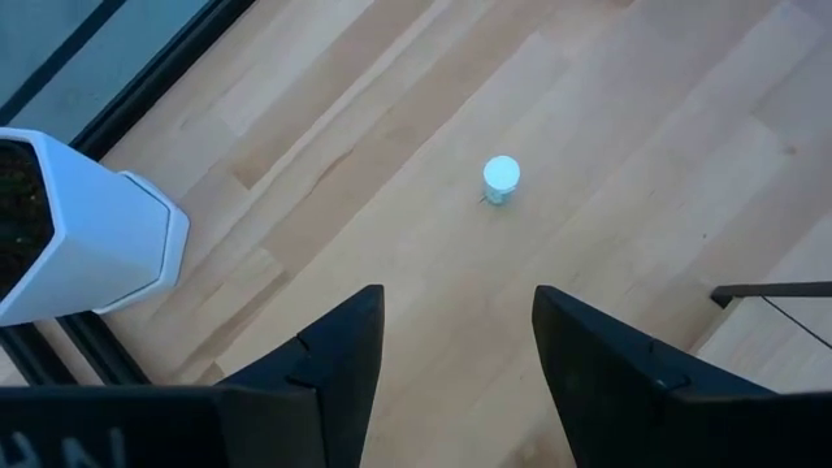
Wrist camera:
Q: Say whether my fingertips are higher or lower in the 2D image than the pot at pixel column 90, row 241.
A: Lower.
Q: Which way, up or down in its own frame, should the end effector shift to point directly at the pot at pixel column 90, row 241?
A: Down.
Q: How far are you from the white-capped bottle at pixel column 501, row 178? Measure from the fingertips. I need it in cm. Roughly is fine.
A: 22 centimeters.
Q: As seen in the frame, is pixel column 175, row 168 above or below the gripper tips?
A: Above.
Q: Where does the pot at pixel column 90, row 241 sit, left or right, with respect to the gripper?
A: Left.
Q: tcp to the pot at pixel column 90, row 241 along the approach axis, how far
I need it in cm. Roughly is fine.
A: 18 centimeters.
